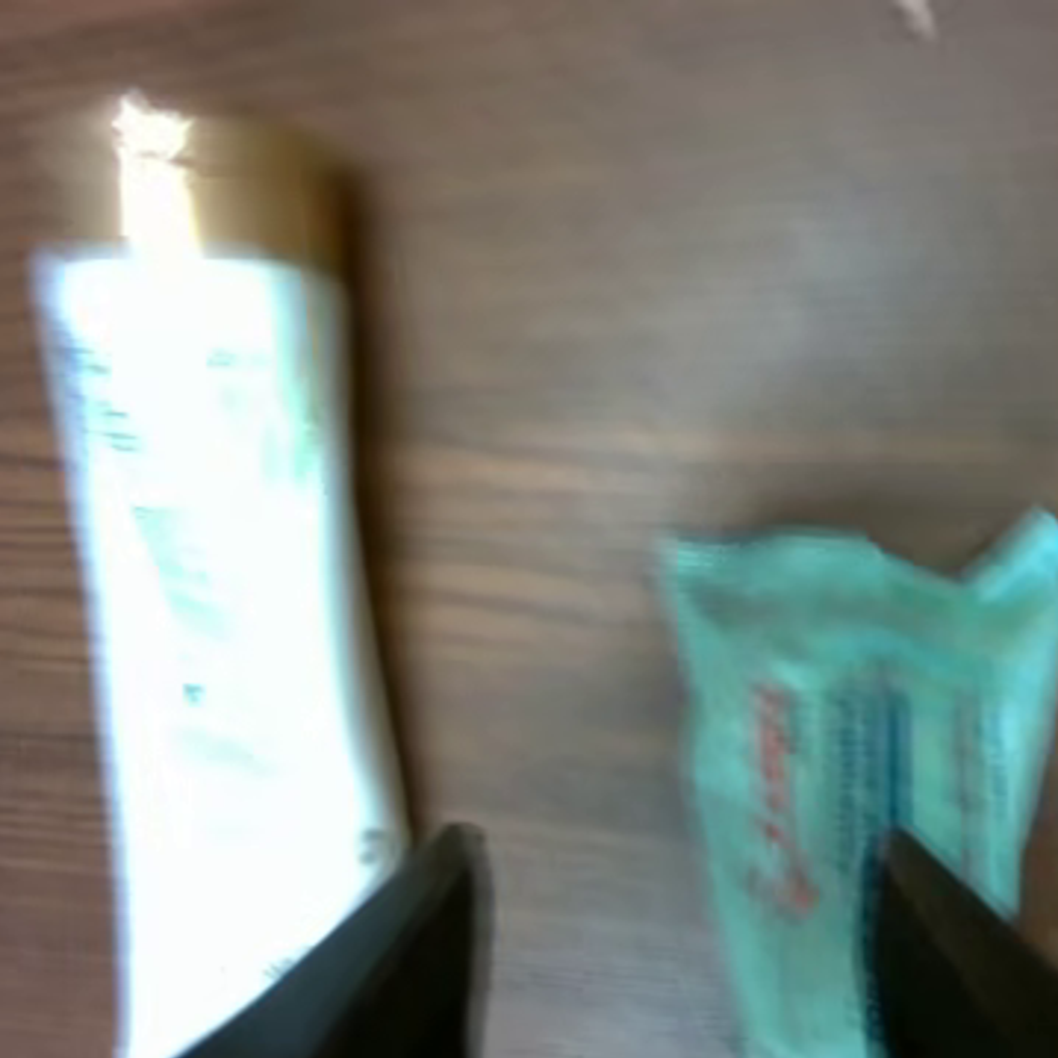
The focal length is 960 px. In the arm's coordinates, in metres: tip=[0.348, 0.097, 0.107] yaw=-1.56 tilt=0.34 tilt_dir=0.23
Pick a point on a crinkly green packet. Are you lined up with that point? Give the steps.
Crinkly green packet: at (870, 667)
Where the gripper would land: (710, 646)
Offset right in the picture ~ 0.032 m
Offset up in the picture ~ 0.000 m
Picture right, in the arm's axes = (cos(yaw), sin(yaw)) = (cos(-1.56), sin(-1.56)) = (0.011, -1.000)
Picture up, in the arm's axes = (-sin(yaw), cos(yaw)) = (1.000, 0.011)
Move = offset right * picture right + offset up * picture up = 0.032 * (0.011, -1.000) + 0.000 * (1.000, 0.011) = (0.000, -0.032) m
Goal = tip + move = (0.348, 0.097) + (0.000, -0.032) = (0.348, 0.065) m
Length of the move = sqrt(0.000**2 + (-0.032)**2) = 0.032 m
Lined up (within 0.02 m)? 0.032 >= 0.02, so no
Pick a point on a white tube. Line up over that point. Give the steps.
White tube: at (190, 296)
Where the gripper would land: (710, 646)
Offset right in the picture ~ -0.094 m
Offset up in the picture ~ 0.068 m
Picture right, in the arm's axes = (cos(yaw), sin(yaw)) = (cos(-1.56), sin(-1.56)) = (0.011, -1.000)
Picture up, in the arm's axes = (-sin(yaw), cos(yaw)) = (1.000, 0.011)
Move = offset right * picture right + offset up * picture up = -0.094 * (0.011, -1.000) + 0.068 * (1.000, 0.011) = (0.067, 0.095) m
Goal = tip + move = (0.348, 0.097) + (0.067, 0.095) = (0.415, 0.192) m
Length of the move = sqrt(0.067**2 + 0.095**2) = 0.116 m
Lined up to begin with (within 0.02 m)? 0.116 >= 0.02, so no
